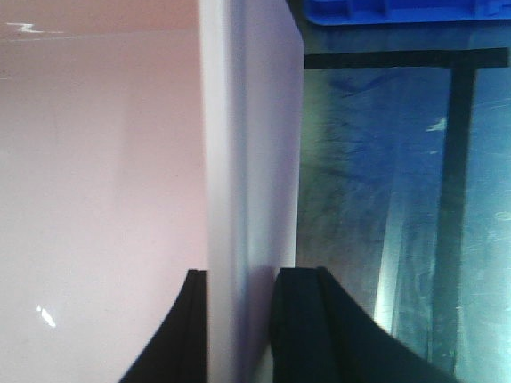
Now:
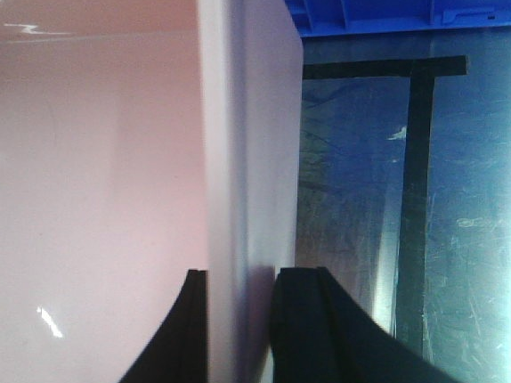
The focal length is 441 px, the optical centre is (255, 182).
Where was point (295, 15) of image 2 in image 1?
[334, 2]
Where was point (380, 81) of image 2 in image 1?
[419, 71]
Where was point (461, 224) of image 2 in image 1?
[500, 217]
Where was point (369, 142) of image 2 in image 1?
[406, 133]
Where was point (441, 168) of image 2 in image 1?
[480, 161]
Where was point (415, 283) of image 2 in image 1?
[451, 275]
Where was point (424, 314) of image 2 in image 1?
[459, 306]
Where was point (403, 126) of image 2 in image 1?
[443, 118]
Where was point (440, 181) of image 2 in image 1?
[479, 174]
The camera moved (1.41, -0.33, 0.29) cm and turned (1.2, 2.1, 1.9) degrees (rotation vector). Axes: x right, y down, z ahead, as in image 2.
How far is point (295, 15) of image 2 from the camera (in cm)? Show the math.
Same point in image 1: (334, 2)
Lens distortion: small
With the camera's turn undone = (334, 2) rotated by (-1.2, -2.1, -1.9) degrees = (311, 11)
Disparity in x = 311 - 295 = 16 px
Pixels from centre = 311 - 255 = 56 px
Depth = (focal length * move right - pixels from centre * move ahead) / disparity = (441 * 1.41 - 56 * 0.29) / 16 = (621.81 - 16.24) / 16 = 605.57 / 16 = 37.8 cm
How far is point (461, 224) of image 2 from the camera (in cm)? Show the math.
Same point in image 1: (500, 217)
Lens distortion: small
With the camera's turn undone = (500, 217) rotated by (-1.2, -2.1, -1.9) degrees = (481, 218)
Disparity in x = 481 - 461 = 20 px
Pixels from centre = 481 - 255 = 226 px
Depth = (focal length * move right - pixels from centre * move ahead) / disparity = (441 * 1.41 - 226 * 0.29) / 20 = (621.81 - 65.54) / 20 = 556.27 / 20 = 27.8 cm
